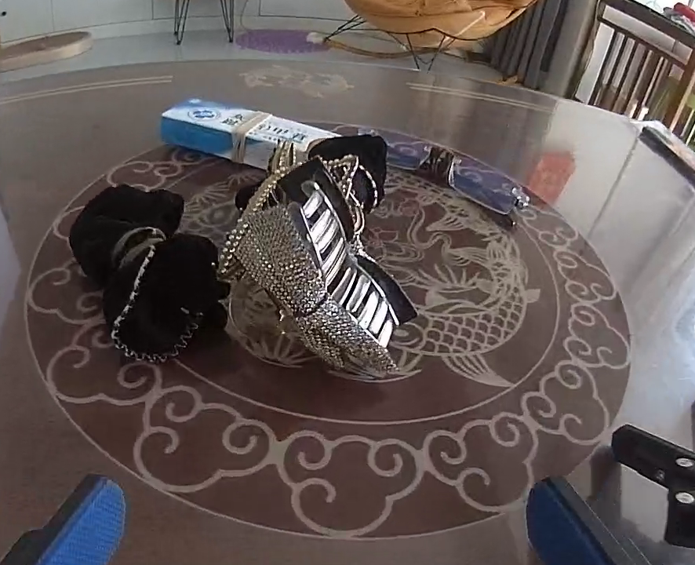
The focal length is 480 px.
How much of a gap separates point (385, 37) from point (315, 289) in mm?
2449

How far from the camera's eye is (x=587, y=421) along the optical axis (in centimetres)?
20.2

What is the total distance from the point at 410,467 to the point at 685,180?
0.57m

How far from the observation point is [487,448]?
184 millimetres

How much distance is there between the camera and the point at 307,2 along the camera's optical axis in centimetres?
242.6

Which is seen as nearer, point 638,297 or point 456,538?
point 456,538

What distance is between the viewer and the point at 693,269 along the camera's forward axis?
33.4cm

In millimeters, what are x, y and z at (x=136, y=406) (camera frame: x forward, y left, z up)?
(173, 83, -48)

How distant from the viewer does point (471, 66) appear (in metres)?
2.48

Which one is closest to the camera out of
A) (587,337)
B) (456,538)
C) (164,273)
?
(456,538)

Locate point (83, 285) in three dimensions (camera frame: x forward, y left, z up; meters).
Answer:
(0.216, 0.131, 0.002)

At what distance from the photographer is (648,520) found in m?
0.17

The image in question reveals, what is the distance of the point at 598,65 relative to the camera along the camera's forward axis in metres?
2.07

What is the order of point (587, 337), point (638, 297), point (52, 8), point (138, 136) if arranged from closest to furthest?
1. point (587, 337)
2. point (638, 297)
3. point (138, 136)
4. point (52, 8)

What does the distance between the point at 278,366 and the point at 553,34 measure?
269.3 cm

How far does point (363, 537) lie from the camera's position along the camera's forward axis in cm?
15.0

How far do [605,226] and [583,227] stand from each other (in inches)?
1.14

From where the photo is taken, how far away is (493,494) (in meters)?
0.17

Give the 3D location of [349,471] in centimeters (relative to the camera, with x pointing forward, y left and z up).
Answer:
(16.8, -0.1, -6.9)

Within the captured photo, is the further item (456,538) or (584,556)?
(456,538)

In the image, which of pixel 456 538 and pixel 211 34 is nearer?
pixel 456 538

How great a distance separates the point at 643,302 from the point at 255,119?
0.29 metres

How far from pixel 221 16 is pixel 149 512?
2765 millimetres
